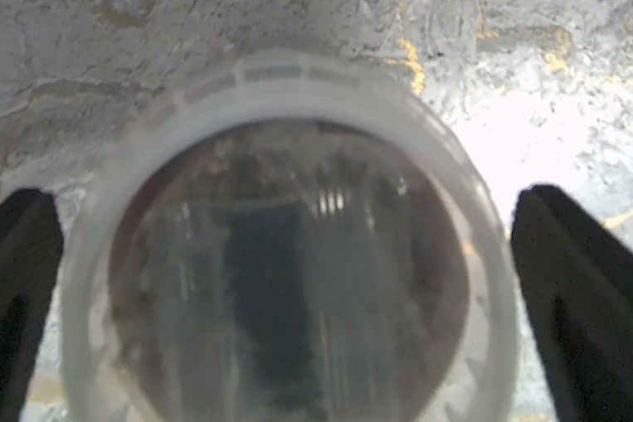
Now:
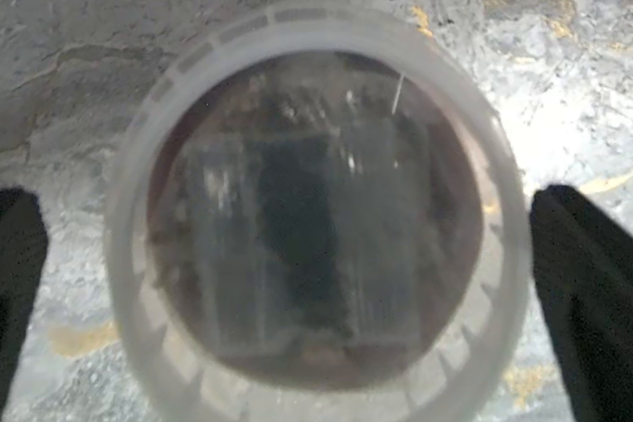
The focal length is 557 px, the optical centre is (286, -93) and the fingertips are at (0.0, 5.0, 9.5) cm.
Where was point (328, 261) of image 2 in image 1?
[301, 339]
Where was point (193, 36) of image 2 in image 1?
[166, 79]
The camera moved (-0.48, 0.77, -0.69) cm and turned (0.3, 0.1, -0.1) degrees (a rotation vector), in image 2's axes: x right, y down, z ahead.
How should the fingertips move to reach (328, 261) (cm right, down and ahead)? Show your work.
Match in image 1: (301, 339)
Lens distortion: small
Without the rotation = (301, 339) rotated by (-0.3, -0.1, 0.1) degrees = (299, 344)
Parallax in y = 344 - 261 = 83 px
Pixels from centre = 344 - (-93) = 437 px
Depth = (focal length * move down - pixels from centre * move ahead) / parallax = (557 * 0.77 - 437 * (-0.69)) / 83 = (428.89 - (-301.53)) / 83 = 730.42 / 83 = 8.8 cm
Right of the camera ~ 0.7 cm
Down from the camera ~ 5.2 cm
Offset = (right, down, depth) - fingertips = (0.7, 5.2, 8.8) - (0.0, 5.0, 9.5) = (0.7, 0.2, -0.7) cm
Between the fingers? yes
